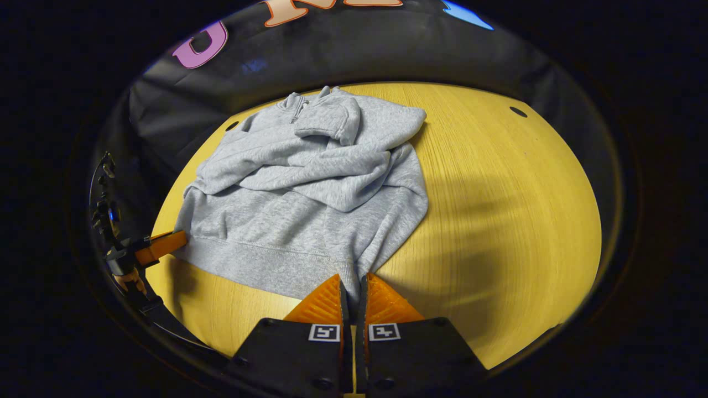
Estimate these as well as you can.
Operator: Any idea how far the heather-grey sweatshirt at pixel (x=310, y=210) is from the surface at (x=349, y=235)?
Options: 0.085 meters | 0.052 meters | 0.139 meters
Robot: 0.052 meters
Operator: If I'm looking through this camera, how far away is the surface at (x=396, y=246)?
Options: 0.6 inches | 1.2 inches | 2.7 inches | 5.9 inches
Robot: 5.9 inches
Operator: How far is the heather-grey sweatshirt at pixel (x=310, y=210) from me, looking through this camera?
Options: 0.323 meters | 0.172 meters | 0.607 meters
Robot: 0.172 meters
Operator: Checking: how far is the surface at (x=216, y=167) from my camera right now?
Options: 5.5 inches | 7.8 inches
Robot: 7.8 inches
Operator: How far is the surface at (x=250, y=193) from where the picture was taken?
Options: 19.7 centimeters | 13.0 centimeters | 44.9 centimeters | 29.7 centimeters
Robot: 19.7 centimeters
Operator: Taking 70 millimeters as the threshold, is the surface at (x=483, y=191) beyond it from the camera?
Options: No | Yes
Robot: Yes
